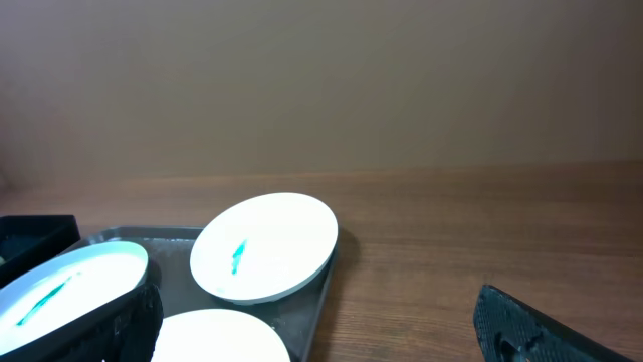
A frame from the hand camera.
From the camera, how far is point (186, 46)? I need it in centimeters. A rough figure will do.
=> 59
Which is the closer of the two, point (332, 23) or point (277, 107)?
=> point (332, 23)
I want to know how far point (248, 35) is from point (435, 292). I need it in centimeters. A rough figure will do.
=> 49
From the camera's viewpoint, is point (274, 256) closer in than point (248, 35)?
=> yes
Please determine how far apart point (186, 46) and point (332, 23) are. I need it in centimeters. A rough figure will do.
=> 27
